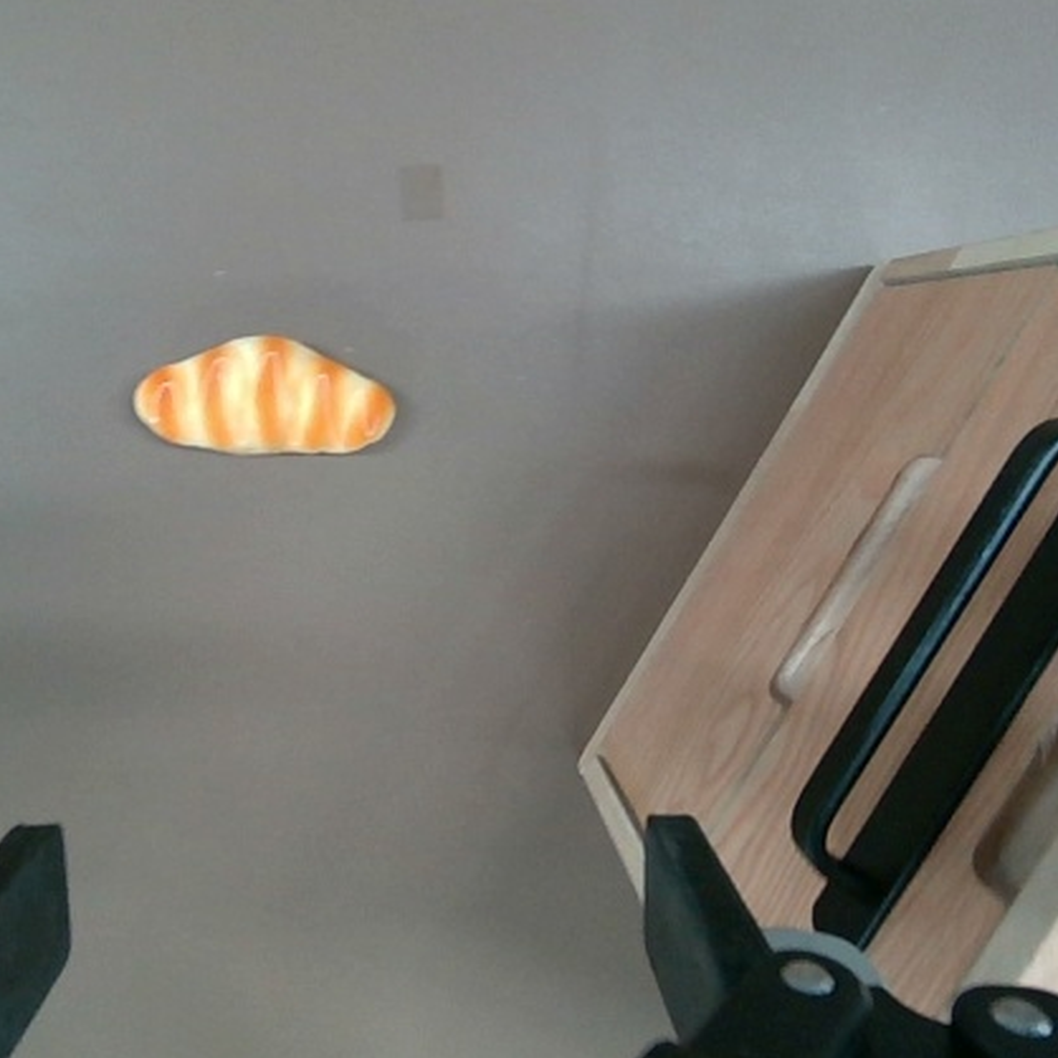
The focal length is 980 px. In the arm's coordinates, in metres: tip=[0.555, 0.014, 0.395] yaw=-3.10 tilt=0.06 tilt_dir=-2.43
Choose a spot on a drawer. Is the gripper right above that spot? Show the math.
Drawer: pixel (922, 613)
Where the gripper would land: (365, 479)
Error right in the picture ≈ 0.177 m
Error up in the picture ≈ -0.012 m
Picture right, in the arm's axes = (cos(yaw), sin(yaw)) = (cos(-3.10), sin(-3.10)) = (-0.999, -0.042)
Picture up, in the arm's axes = (-sin(yaw), cos(yaw)) = (0.042, -0.999)
Move = error right * picture right + error up * picture up = 0.177 * (-0.999, -0.042) + (-0.012) * (0.042, -0.999) = (-0.177, 0.005) m
Goal = tip + move = (0.555, 0.014) + (-0.177, 0.005) = (0.378, 0.019) m
Distance to move = sqrt((-0.177)^2 + 0.005^2) = 0.177 m
Lined up (within 0.02 m)? 0.177 >= 0.02, so no
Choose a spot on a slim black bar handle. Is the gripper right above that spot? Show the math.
Slim black bar handle: pixel (990, 644)
Where the gripper would land: (365, 479)
Error right in the picture ≈ 0.203 m
Error up in the picture ≈ -0.024 m
Picture right, in the arm's axes = (cos(yaw), sin(yaw)) = (cos(-3.10), sin(-3.10)) = (-0.999, -0.042)
Picture up, in the arm's axes = (-sin(yaw), cos(yaw)) = (0.042, -0.999)
Move = error right * picture right + error up * picture up = 0.203 * (-0.999, -0.042) + (-0.024) * (0.042, -0.999) = (-0.204, 0.015) m
Goal = tip + move = (0.555, 0.014) + (-0.204, 0.015) = (0.351, 0.029) m
Distance to move = sqrt((-0.204)^2 + 0.015^2) = 0.205 m
Lined up (within 0.02 m)? 0.205 >= 0.02, so no
